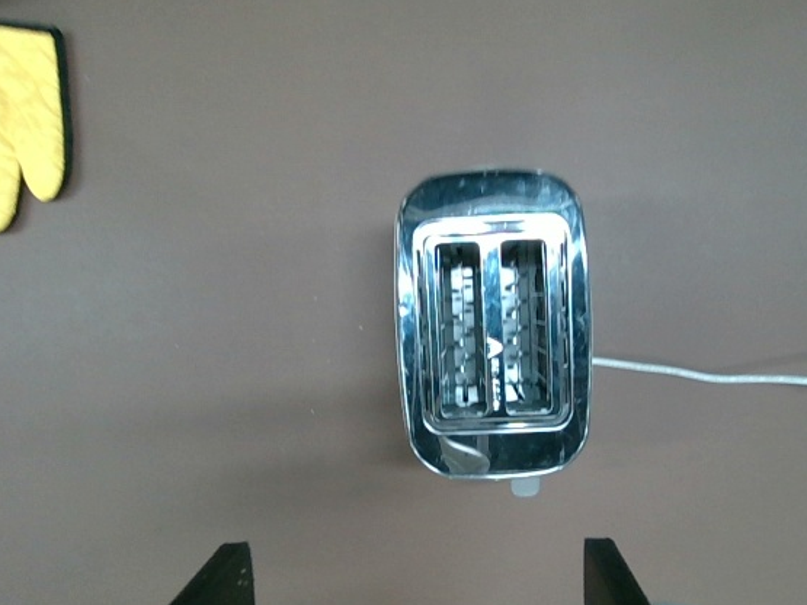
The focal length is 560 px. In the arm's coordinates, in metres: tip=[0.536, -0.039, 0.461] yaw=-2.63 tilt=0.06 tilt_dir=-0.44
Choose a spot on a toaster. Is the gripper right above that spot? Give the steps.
Toaster: at (492, 327)
Where the gripper would land: (453, 393)
Offset right in the image ≈ 0.032 m
Offset up in the image ≈ 0.054 m
Image right, in the arm's axes = (cos(yaw), sin(yaw)) = (cos(-2.63), sin(-2.63)) = (-0.872, -0.490)
Image up, in the arm's axes = (-sin(yaw), cos(yaw)) = (0.490, -0.872)
Move = offset right × image right + offset up × image up = 0.032 × (-0.872, -0.490) + 0.054 × (0.490, -0.872) = (-0.001, -0.063) m
Target = tip + move = (0.536, -0.039) + (-0.001, -0.063) = (0.535, -0.102) m
Length of the move = √((-0.001)² + (-0.063)²) = 0.063 m
Lined up (within 0.02 m)? 0.063 ≥ 0.02, so no
